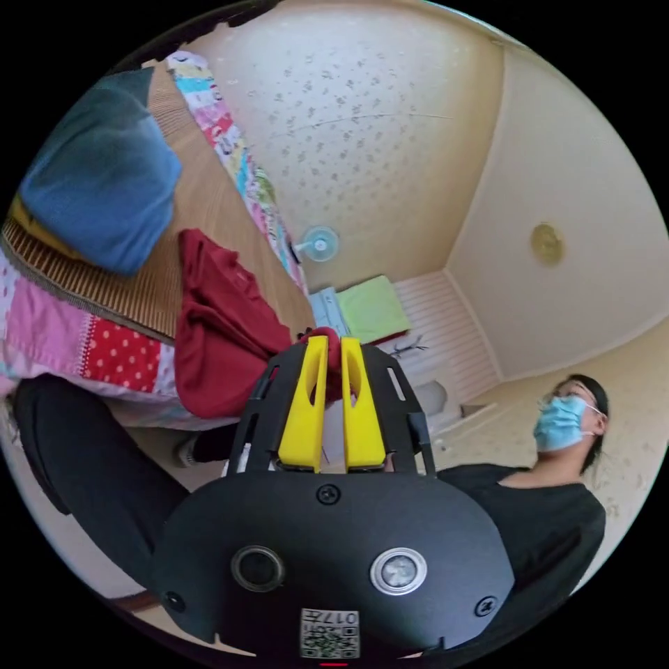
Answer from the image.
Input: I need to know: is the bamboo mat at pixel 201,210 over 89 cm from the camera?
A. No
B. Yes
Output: A.
